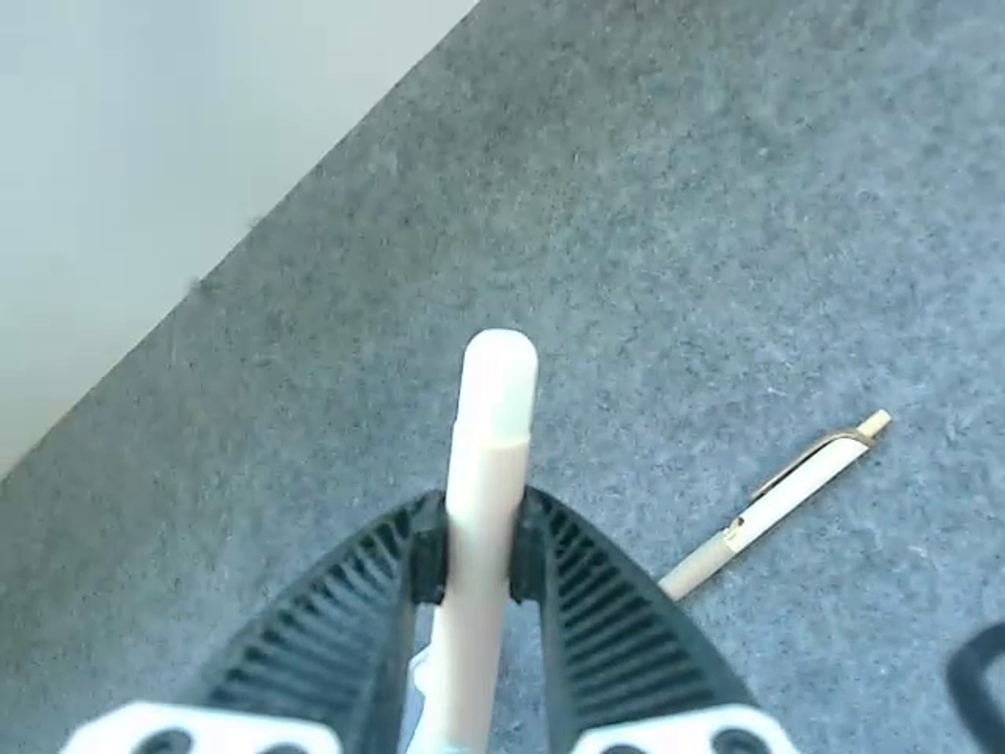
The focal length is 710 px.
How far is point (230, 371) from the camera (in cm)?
44.5
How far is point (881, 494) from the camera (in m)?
0.267
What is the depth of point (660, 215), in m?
0.318
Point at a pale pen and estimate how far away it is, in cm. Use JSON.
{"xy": [490, 454], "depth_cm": 11.6}
